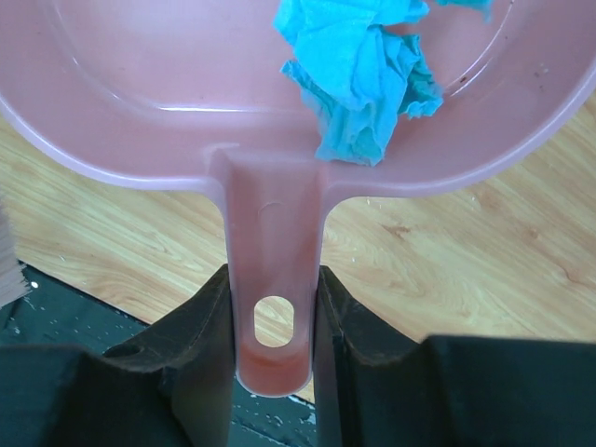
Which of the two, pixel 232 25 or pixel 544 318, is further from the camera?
pixel 544 318

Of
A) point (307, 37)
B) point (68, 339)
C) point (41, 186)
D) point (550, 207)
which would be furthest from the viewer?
point (68, 339)

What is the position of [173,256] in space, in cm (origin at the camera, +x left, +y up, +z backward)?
(10.8, -2.9, -34.0)

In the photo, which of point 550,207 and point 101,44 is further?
point 550,207

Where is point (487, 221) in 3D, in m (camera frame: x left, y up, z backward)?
(-0.153, 0.002, -0.334)

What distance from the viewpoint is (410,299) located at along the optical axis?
365mm

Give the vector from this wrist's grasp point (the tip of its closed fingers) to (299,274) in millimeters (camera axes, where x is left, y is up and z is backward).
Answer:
(-16, 2, 29)

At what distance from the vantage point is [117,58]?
109 mm

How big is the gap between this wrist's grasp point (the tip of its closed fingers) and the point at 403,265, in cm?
22.9

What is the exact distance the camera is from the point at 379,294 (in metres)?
0.363

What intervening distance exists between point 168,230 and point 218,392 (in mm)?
254

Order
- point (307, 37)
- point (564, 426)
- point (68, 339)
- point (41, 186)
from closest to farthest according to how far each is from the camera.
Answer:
point (564, 426) < point (307, 37) < point (41, 186) < point (68, 339)

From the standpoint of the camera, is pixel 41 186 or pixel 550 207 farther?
pixel 550 207

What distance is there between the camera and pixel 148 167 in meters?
0.099

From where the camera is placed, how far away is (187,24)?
108mm

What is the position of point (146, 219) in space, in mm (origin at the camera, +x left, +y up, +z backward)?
(126, 3, -324)

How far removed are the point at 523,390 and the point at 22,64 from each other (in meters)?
0.116

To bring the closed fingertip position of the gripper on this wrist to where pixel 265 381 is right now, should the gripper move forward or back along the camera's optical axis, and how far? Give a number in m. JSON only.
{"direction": "back", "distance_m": 0.020}

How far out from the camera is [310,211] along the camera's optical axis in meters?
0.111

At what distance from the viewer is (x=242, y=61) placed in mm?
111

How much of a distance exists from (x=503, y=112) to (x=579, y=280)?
334 millimetres

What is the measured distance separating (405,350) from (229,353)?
0.057 m

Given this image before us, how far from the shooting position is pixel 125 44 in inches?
4.25

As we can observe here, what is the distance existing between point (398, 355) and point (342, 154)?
0.053 meters

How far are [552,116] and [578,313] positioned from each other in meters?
0.362

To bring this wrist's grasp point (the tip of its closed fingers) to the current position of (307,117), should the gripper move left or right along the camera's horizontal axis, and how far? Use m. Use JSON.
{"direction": "right", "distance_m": 0.018}

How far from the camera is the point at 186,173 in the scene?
0.099 m
